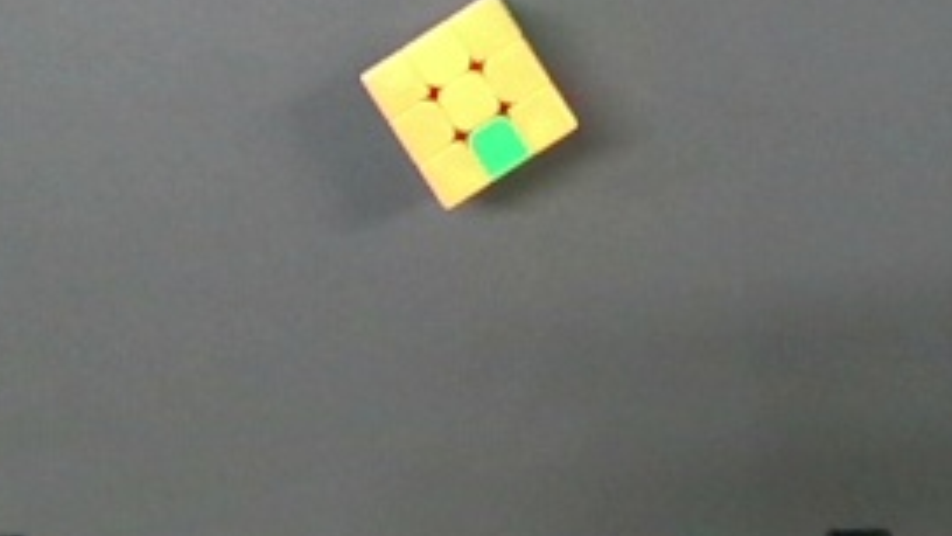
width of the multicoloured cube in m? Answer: 0.055
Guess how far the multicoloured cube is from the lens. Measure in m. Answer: 0.476
